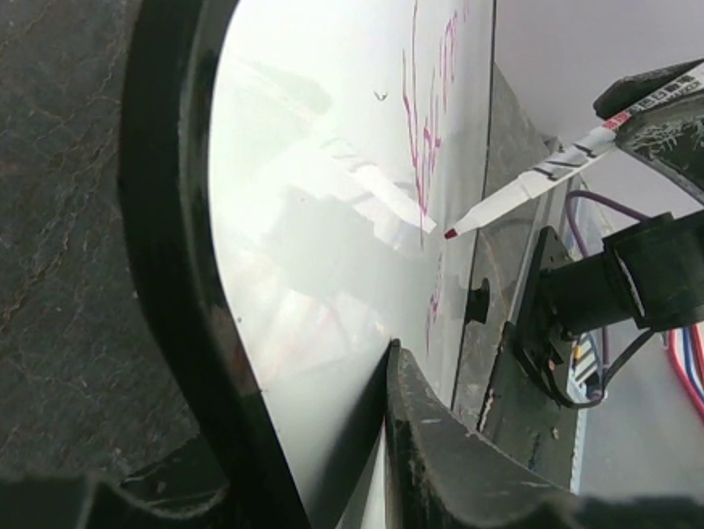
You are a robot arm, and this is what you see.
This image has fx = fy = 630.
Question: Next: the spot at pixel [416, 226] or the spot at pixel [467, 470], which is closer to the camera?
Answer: the spot at pixel [467, 470]

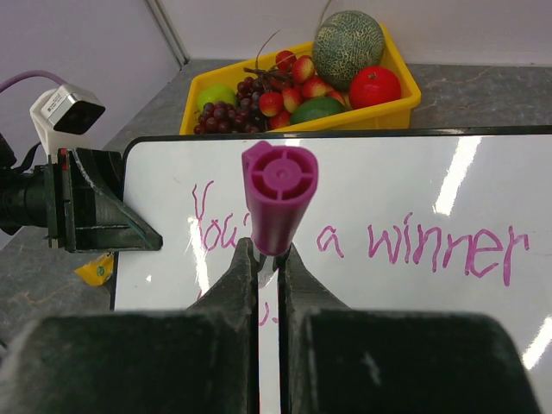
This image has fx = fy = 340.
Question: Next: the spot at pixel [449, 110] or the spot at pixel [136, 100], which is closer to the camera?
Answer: the spot at pixel [449, 110]

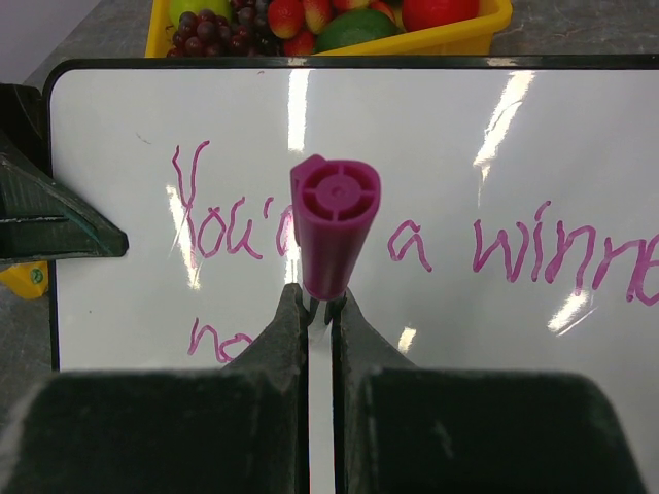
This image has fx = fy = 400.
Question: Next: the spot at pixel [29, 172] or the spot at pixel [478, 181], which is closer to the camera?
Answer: the spot at pixel [478, 181]

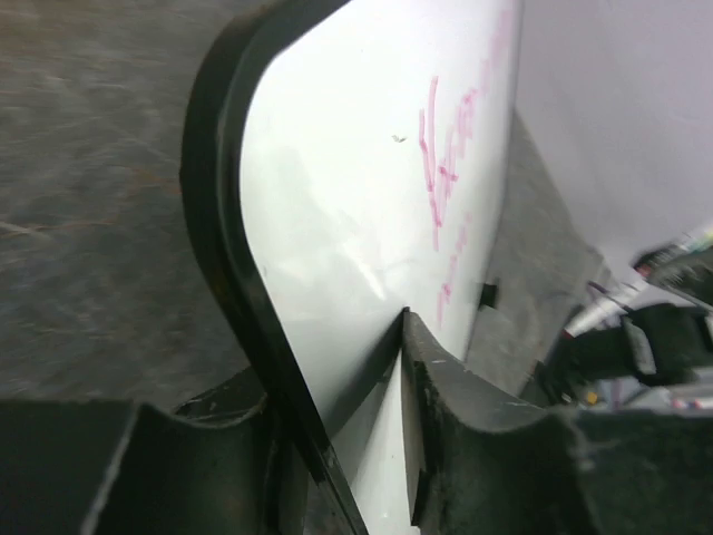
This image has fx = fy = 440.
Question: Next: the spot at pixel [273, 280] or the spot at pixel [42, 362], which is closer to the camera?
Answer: the spot at pixel [273, 280]

